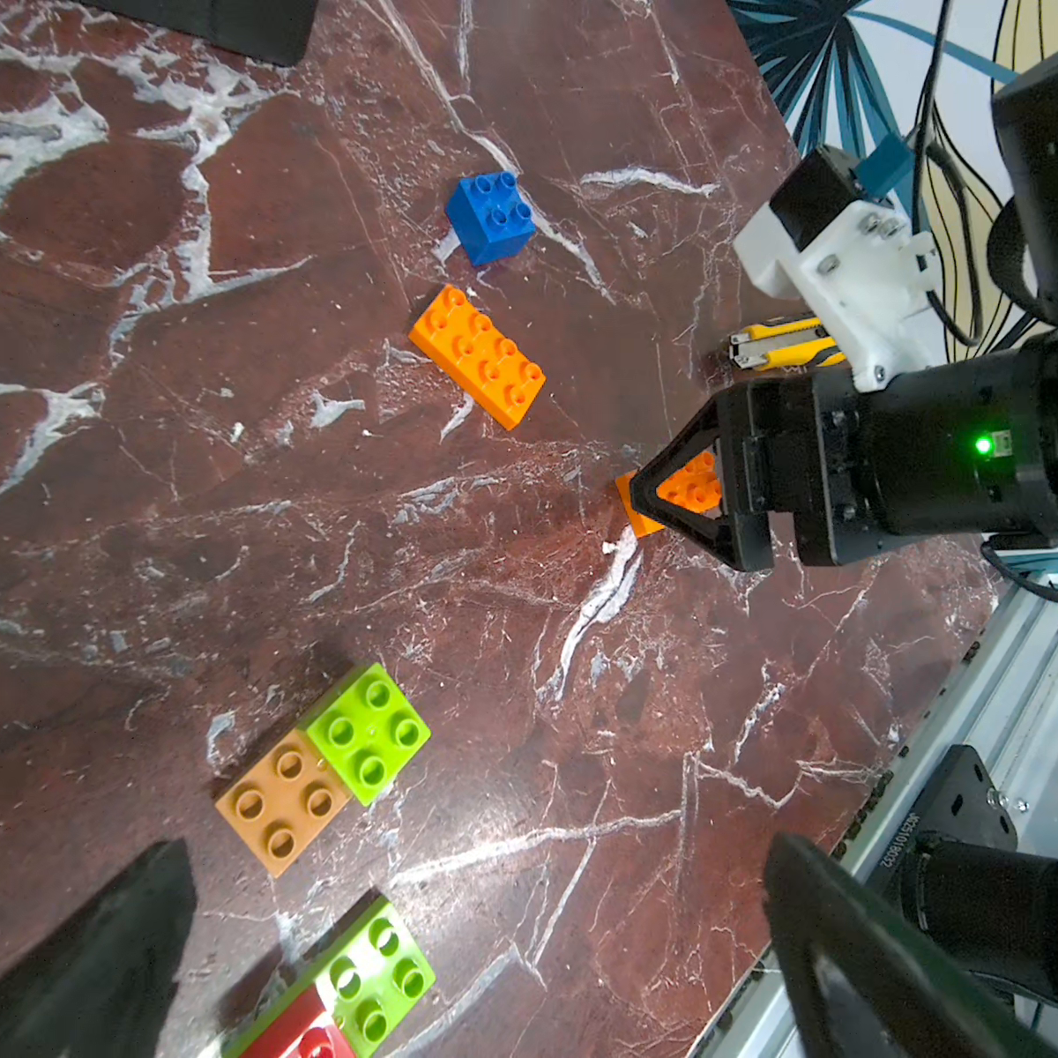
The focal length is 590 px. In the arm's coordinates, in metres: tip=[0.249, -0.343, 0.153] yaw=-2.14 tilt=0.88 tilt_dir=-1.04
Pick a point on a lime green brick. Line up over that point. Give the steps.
Lime green brick: pixel (364, 725)
Where the gripper would land: (299, 785)
Gap right in the picture ≈ 0.016 m
Gap up in the picture ≈ 0.018 m
Picture right, in the arm's axes = (cos(yaw), sin(yaw)) = (cos(-2.14), sin(-2.14)) = (-0.539, -0.842)
Picture up, in the arm's axes = (-sin(yaw), cos(yaw)) = (0.842, -0.539)
Move = gap right × picture right + gap up × picture up = 0.016 × (-0.539, -0.842) + 0.018 × (0.842, -0.539) = (0.007, -0.023) m
Target = tip + move = (0.249, -0.343) + (0.007, -0.023) = (0.256, -0.366) m
Length of the move = √(0.007² + (-0.023)²) = 0.024 m
Lined up already (within 0.02 m)? 0.024 ≥ 0.02, so no
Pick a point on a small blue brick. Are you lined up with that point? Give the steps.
Small blue brick: pixel (493, 222)
Where the gripper would land: (299, 785)
Gap right in the picture ≈ 0.068 m
Gap up in the picture ≈ 0.233 m
Picture right, in the arm's axes = (cos(yaw), sin(yaw)) = (cos(-2.14), sin(-2.14)) = (-0.539, -0.842)
Picture up, in the arm's axes = (-sin(yaw), cos(yaw)) = (0.842, -0.539)
Move = gap right × picture right + gap up × picture up = 0.068 × (-0.539, -0.842) + 0.233 × (0.842, -0.539) = (0.160, -0.183) m
Target = tip + move = (0.249, -0.343) + (0.160, -0.183) = (0.409, -0.526) m
Length of the move = √(0.160² + (-0.183)²) = 0.243 m
Lined up (within 0.02 m)? 0.243 ≥ 0.02, so no
